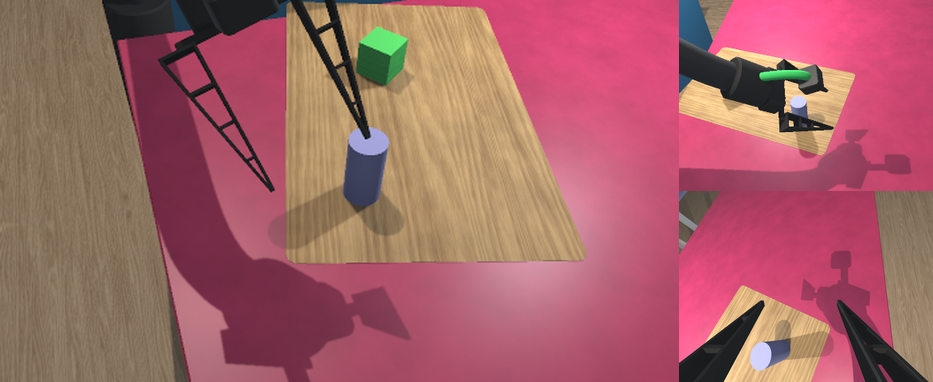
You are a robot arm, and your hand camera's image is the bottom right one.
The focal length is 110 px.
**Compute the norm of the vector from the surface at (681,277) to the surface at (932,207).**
About 71.0 inches.

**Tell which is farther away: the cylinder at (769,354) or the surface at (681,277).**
The surface at (681,277).

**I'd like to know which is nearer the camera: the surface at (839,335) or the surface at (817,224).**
The surface at (839,335).

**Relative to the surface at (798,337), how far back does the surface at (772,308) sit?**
About 1.8 inches.

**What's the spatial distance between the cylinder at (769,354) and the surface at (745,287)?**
About 9.3 inches.

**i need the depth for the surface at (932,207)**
About 37.4 inches.

